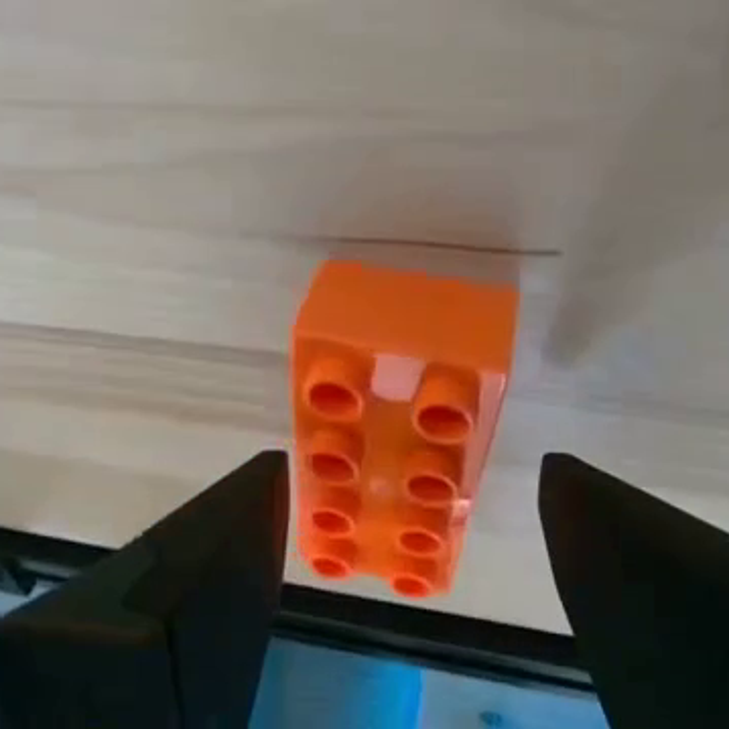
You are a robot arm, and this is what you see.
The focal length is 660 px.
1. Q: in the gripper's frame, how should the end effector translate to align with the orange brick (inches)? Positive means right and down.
-0.2, -0.5
